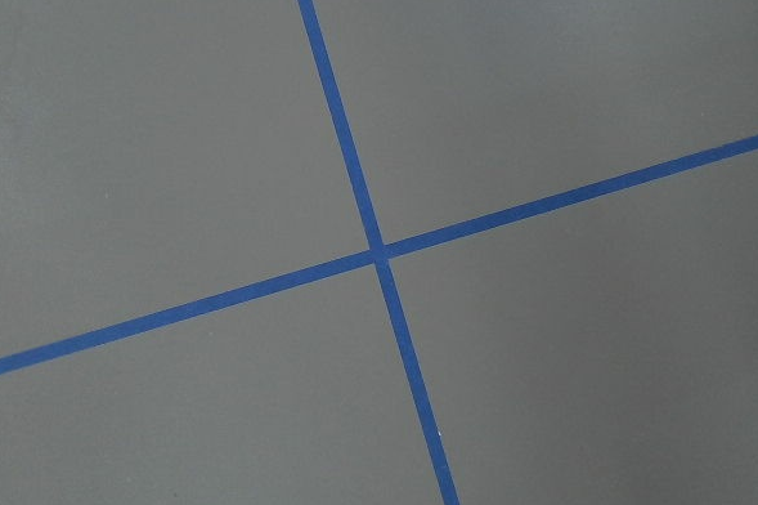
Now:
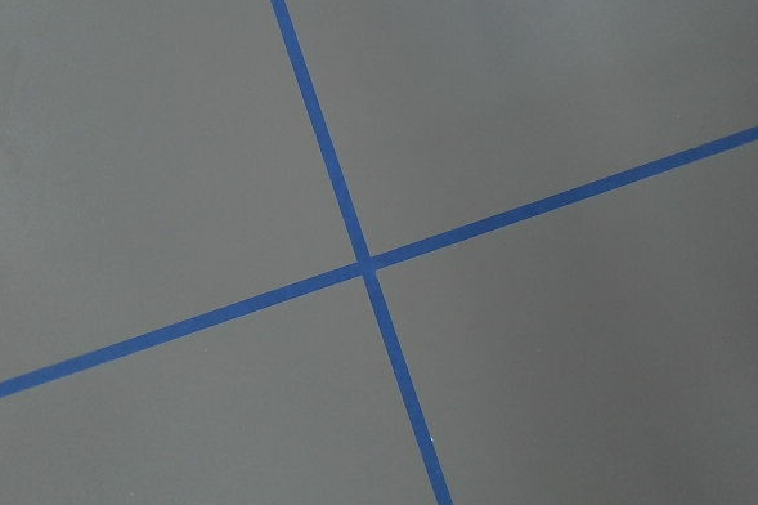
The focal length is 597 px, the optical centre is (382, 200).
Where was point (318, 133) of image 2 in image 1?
[335, 114]
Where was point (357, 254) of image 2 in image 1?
[370, 242]
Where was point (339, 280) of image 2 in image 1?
[350, 267]
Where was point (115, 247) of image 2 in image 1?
[119, 224]
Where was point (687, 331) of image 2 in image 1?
[701, 333]
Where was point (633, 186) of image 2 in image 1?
[654, 183]
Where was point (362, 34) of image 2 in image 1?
[384, 14]
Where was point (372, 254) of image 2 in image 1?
[386, 242]
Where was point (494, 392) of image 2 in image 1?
[505, 387]
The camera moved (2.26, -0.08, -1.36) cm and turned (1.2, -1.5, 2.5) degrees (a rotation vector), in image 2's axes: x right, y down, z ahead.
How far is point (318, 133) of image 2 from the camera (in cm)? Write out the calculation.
Match in image 1: (335, 114)
Lens distortion: small
Corrected for the turn = (335, 114) rotated by (-1.2, 1.5, -2.5) degrees = (347, 129)
Disparity in x = 347 - 318 = 29 px
Pixels from centre = 347 - 382 = -35 px
Depth = (focal length * move right - pixels from centre * move ahead) / disparity = (597 * 2.26 - (-35) * (-1.36)) / 29 = (1349.22 - 47.6) / 29 = 1301.62 / 29 = 44.9 cm
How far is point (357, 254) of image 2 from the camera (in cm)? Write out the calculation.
Match in image 1: (370, 242)
Lens distortion: small
Corrected for the turn = (370, 242) rotated by (-1.2, 1.5, -2.5) degrees = (388, 255)
Disparity in x = 388 - 357 = 31 px
Pixels from centre = 388 - 382 = 6 px
Depth = (focal length * move right - pixels from centre * move ahead) / disparity = (597 * 2.26 - 6 * (-1.36)) / 31 = (1349.22 - (-8.16)) / 31 = 1357.38 / 31 = 43.8 cm
